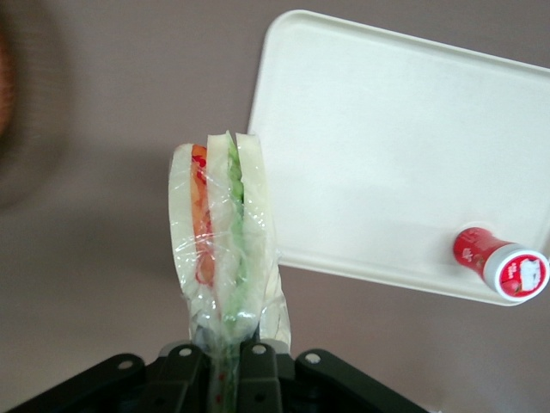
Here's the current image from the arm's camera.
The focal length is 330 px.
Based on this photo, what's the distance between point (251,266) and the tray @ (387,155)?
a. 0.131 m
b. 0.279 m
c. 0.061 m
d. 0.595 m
b
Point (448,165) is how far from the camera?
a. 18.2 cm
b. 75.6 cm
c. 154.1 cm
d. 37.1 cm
d
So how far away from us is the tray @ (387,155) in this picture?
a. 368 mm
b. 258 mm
a
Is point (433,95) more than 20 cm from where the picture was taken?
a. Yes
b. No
a
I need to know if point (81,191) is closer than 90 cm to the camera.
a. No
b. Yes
b
